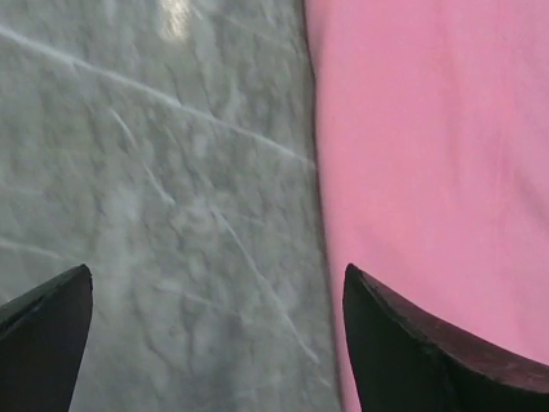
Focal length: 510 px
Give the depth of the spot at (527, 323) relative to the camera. The estimated depth of the spot at (527, 323) from the camera is 28.7 cm.
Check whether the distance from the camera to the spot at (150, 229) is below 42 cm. yes
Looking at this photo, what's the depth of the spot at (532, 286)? The spot at (532, 286) sits 28.3 cm from the camera.
